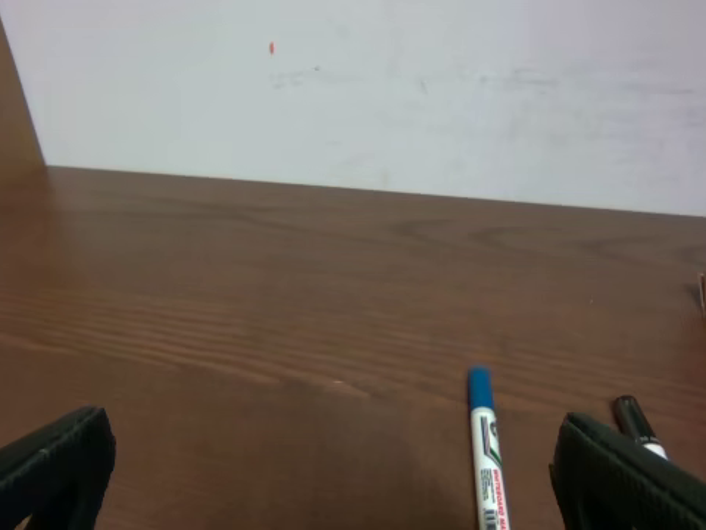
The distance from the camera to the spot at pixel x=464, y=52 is 532mm.
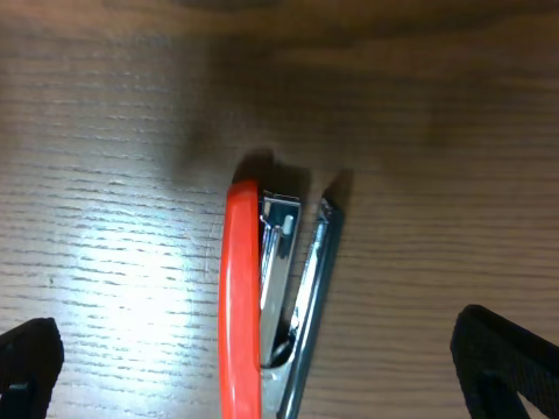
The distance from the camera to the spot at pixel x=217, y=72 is 130mm.
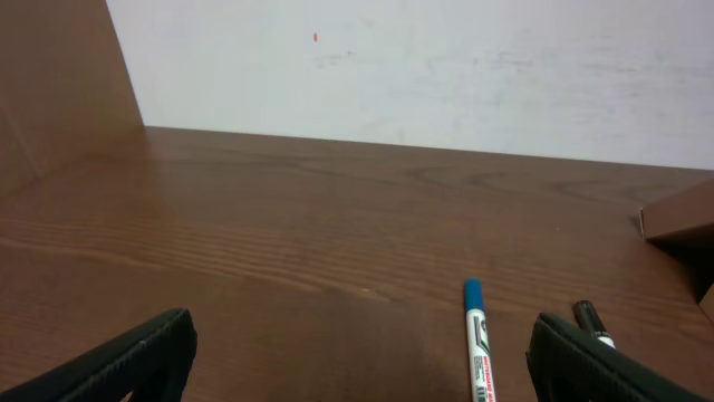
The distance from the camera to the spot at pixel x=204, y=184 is 521mm.
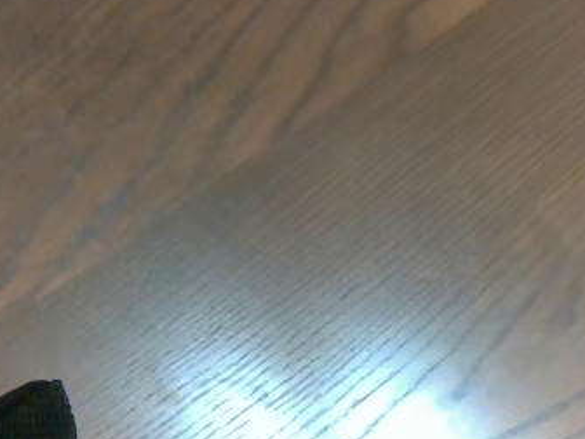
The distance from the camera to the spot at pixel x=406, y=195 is 291mm.
